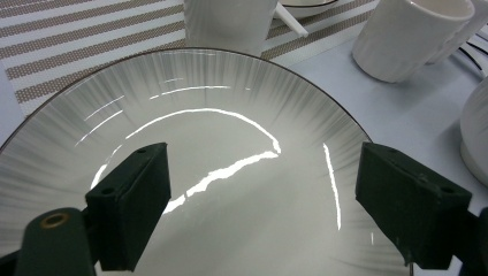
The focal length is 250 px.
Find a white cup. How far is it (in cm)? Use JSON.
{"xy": [228, 24], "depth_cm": 15.6}
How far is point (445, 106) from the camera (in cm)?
23.0
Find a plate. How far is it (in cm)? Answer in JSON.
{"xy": [265, 216], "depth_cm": 14.0}
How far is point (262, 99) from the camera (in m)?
0.166
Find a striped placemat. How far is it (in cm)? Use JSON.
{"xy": [65, 37], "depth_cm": 19.5}
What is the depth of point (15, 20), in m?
0.196
